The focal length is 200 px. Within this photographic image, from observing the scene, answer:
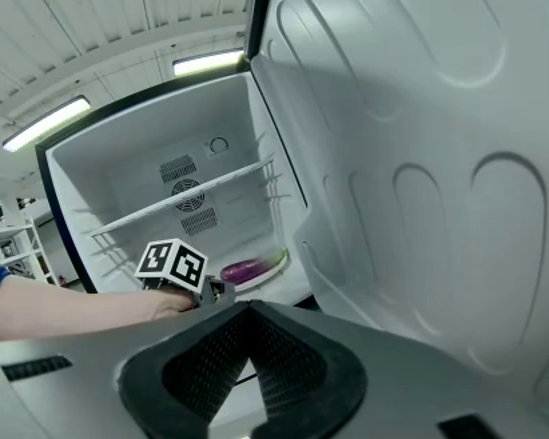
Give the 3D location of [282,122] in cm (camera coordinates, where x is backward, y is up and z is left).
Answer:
(-24.8, 12.8, -1.3)

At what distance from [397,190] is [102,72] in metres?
2.890

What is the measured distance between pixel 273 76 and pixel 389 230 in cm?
22.2

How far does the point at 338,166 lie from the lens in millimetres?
196

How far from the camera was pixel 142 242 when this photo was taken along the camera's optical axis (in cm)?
44.1

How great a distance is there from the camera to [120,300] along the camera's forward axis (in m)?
0.216

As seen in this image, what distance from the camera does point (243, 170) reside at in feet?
1.228

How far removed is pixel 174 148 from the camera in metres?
0.444

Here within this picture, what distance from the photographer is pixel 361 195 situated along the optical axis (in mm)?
184

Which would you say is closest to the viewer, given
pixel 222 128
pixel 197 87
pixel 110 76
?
pixel 197 87

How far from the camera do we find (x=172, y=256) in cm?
26.4

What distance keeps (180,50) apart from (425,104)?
286.9 cm

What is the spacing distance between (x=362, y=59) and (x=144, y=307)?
34.5 centimetres

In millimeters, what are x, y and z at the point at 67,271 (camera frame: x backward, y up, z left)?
(-3571, -1454, 5222)

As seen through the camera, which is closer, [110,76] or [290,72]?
[290,72]

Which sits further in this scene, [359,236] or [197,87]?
[197,87]

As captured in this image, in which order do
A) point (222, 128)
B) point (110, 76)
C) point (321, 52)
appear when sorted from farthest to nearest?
point (110, 76)
point (222, 128)
point (321, 52)

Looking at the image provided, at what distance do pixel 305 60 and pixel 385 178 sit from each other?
0.130 meters

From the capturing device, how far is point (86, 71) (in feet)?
3.820

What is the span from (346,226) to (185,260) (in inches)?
8.93

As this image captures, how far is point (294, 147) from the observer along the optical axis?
25.1 cm

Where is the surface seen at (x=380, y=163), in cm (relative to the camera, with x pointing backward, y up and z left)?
(-14.6, 4.2, -8.2)

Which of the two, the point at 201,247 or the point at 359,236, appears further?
the point at 201,247
